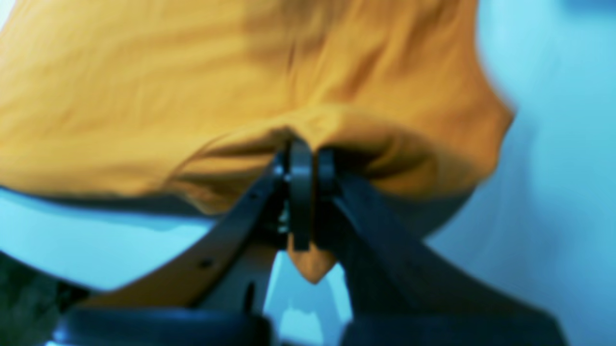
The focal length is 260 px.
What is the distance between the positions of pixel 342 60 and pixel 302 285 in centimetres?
15.2

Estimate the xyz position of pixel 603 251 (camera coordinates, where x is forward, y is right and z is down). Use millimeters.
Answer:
(138, 158, 42)

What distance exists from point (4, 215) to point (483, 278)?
43.0 centimetres

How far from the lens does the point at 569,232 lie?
0.14m

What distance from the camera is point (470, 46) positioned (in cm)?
16.1

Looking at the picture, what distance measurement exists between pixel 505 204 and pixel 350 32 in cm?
14.6

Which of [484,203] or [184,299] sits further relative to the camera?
[484,203]

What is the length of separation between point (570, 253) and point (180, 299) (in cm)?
19.3

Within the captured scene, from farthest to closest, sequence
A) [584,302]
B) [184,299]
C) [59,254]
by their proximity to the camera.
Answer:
[59,254]
[584,302]
[184,299]

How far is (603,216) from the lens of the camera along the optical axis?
0.14 metres

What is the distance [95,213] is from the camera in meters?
0.23

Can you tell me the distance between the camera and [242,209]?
7.8 centimetres

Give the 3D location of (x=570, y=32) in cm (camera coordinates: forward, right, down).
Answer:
(14.9, 15.1, -8.1)

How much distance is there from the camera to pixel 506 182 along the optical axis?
153 millimetres

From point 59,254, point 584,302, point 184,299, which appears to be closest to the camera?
point 184,299

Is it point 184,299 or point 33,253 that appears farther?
point 33,253

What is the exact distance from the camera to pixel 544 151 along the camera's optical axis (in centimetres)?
14.9

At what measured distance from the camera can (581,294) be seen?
0.14 meters

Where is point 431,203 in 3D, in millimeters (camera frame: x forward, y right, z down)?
(163, 76, 19)

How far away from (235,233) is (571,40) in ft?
0.69

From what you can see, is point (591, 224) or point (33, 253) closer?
point (591, 224)

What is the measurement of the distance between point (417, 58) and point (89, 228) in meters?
0.30

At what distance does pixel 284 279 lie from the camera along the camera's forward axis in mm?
181
